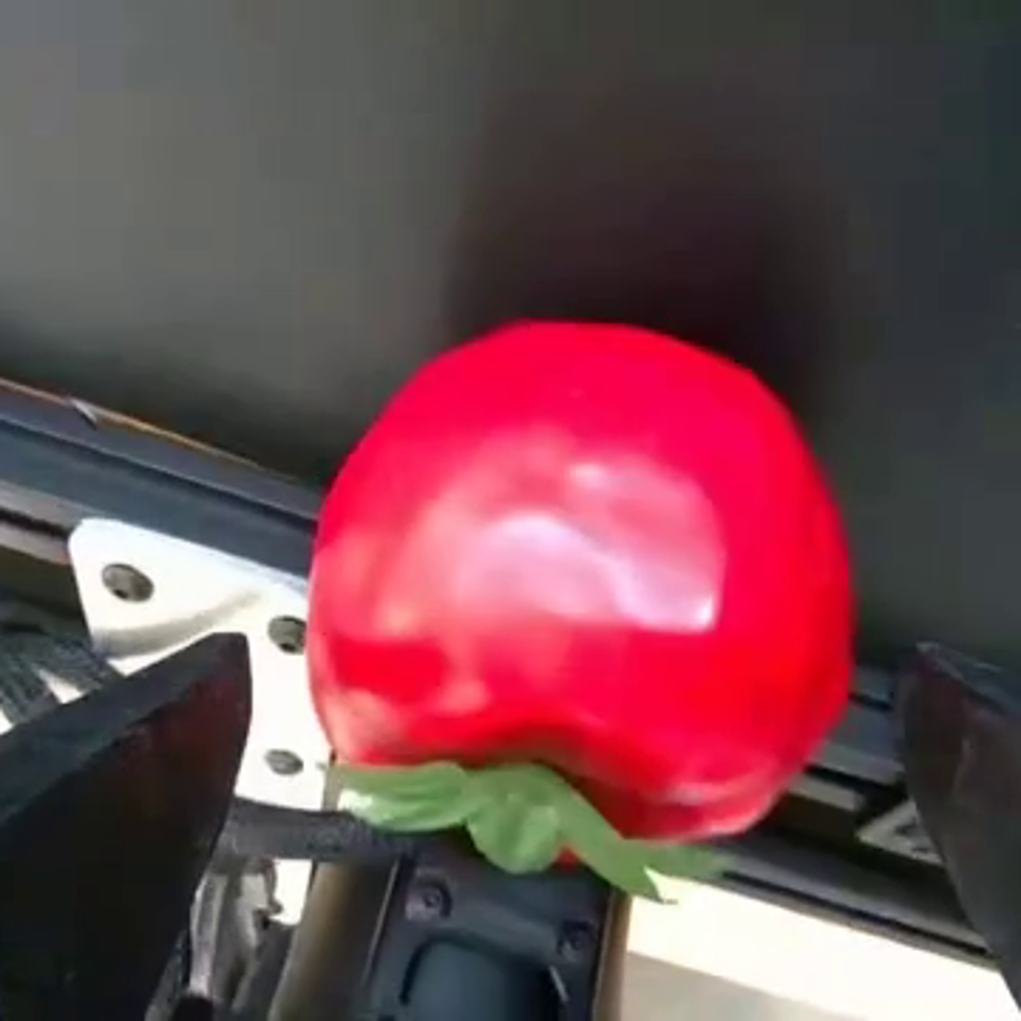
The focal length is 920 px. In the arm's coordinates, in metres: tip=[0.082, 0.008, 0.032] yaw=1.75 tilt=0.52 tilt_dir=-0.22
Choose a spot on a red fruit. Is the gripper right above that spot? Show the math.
Red fruit: at (582, 582)
Going straight down, the gripper lands at: (627, 422)
Offset right in the picture ≈ 0.000 m
Offset up in the picture ≈ 0.020 m, after correcting for the viewing angle (in raw pixels, the point is below the landing spot)
Picture right, in the arm's axes = (cos(yaw), sin(yaw)) = (cos(1.75), sin(1.75)) = (-0.178, 0.984)
Picture up, in the arm's axes = (-sin(yaw), cos(yaw)) = (-0.984, -0.178)
Move = offset right × picture right + offset up × picture up = 0.000 × (-0.178, 0.984) + 0.020 × (-0.984, -0.178) = (-0.020, -0.004) m
Goal = tip + move = (0.082, 0.008) + (-0.020, -0.004) = (0.062, 0.004) m
Distance to move = √((-0.020)² + (-0.004)²) = 0.02040 m
Lined up (within 0.02 m)? 0.02040 ≥ 0.02, so no
